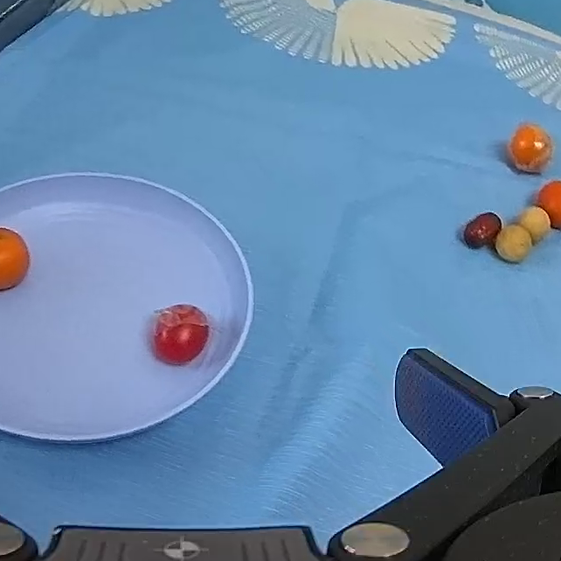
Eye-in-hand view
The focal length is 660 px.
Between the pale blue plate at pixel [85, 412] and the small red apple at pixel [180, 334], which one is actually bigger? the pale blue plate
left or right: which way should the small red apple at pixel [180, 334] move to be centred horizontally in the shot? right
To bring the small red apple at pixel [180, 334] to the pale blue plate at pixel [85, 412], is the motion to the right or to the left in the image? left
